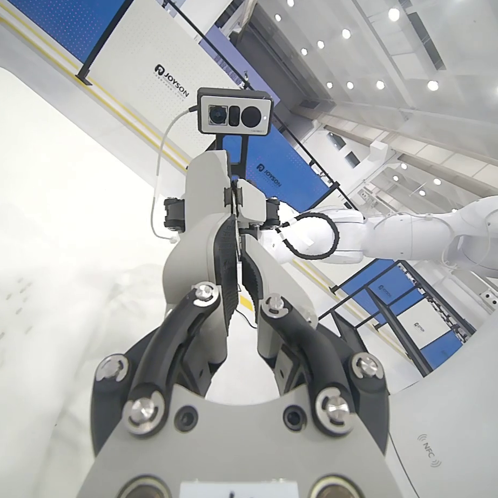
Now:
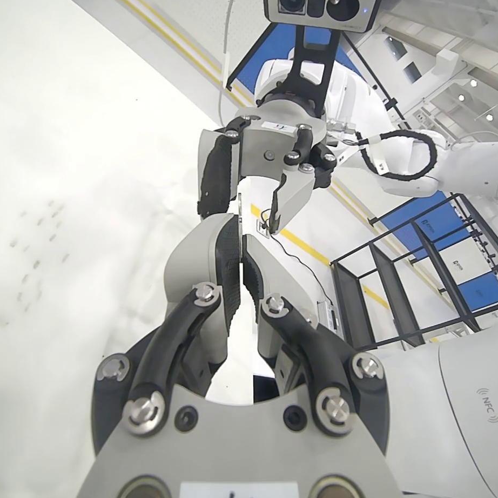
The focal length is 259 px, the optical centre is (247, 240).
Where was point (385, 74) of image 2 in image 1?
[329, 162]
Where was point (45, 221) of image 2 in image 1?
[13, 296]
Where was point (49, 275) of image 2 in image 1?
[12, 345]
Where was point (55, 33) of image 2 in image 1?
[38, 136]
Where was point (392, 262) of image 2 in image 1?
[356, 328]
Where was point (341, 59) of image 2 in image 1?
[289, 152]
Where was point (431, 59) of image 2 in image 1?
[366, 149]
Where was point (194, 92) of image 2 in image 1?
[161, 176]
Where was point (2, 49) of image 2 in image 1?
out of view
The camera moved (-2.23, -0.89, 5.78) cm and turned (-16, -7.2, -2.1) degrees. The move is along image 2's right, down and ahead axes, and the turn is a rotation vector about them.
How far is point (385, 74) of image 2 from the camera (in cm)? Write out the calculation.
Same point in image 1: (329, 162)
Lens distortion: too large to triangulate
Depth by eye ≈ 514.4 cm
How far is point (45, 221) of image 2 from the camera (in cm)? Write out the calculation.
Same point in image 1: (13, 296)
Lens distortion: too large to triangulate
Depth by eye ≈ 23.2 cm
